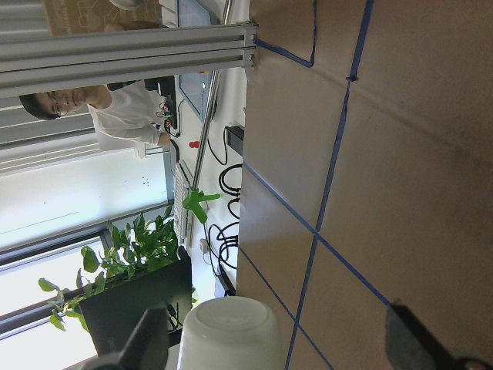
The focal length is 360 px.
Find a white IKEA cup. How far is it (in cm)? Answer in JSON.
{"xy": [229, 333], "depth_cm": 18.8}
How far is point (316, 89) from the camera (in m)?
0.483
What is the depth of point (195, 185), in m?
1.006
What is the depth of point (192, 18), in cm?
85.8
